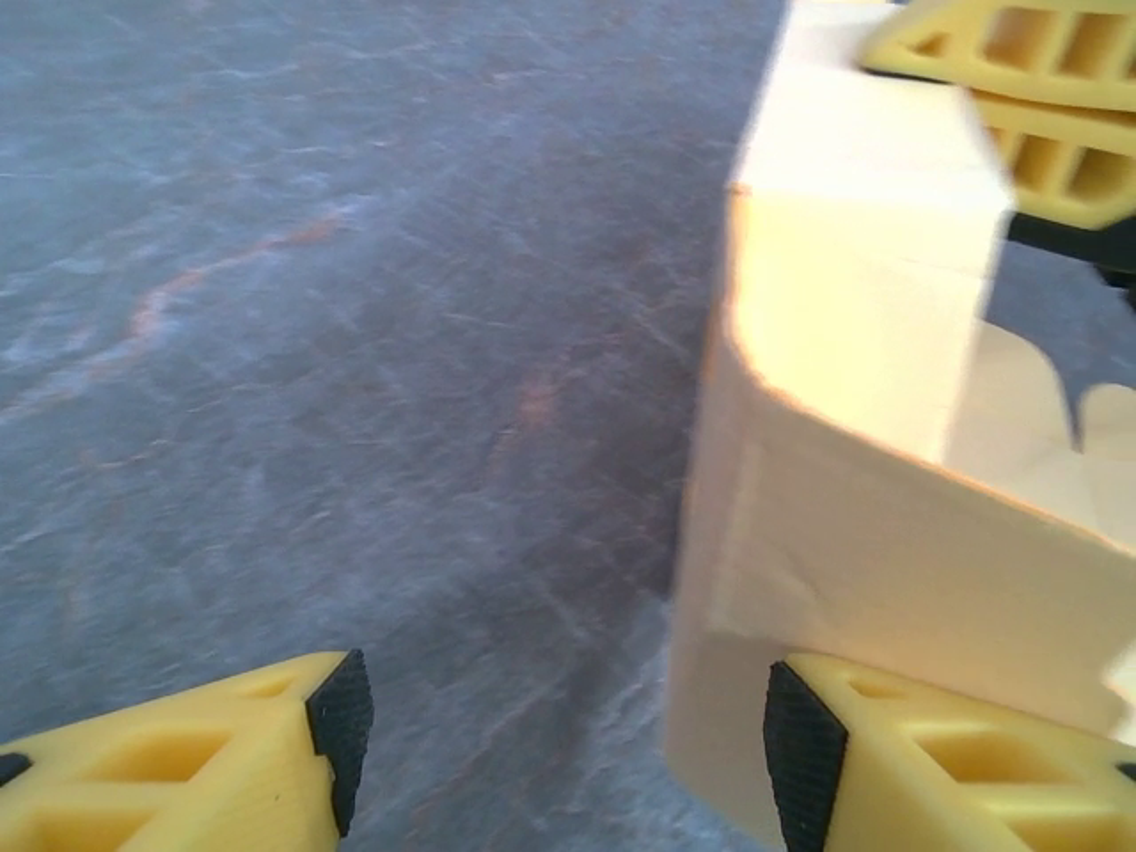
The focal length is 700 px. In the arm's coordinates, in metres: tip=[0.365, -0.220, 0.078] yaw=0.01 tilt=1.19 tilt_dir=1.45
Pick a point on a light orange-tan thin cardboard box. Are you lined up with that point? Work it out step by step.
Light orange-tan thin cardboard box: pixel (897, 510)
Going straight down, the gripper lands at: (478, 803)
Offset right in the picture ~ 0.023 m
Offset up in the picture ~ 0.005 m
Picture right, in the arm's axes = (cos(yaw), sin(yaw)) = (cos(0.01), sin(0.01)) = (1.000, 0.010)
Picture up, in the arm's axes = (-sin(yaw), cos(yaw)) = (-0.010, 1.000)
Move = offset right * picture right + offset up * picture up = 0.023 * (1.000, 0.010) + 0.005 * (-0.010, 1.000) = (0.023, 0.005) m
New position = tip + move = (0.365, -0.220) + (0.023, 0.005) = (0.388, -0.215) m
Length of the move = sqrt(0.023**2 + 0.005**2) = 0.024 m
Lined up (within 0.02 m)? 0.024 >= 0.02, so no
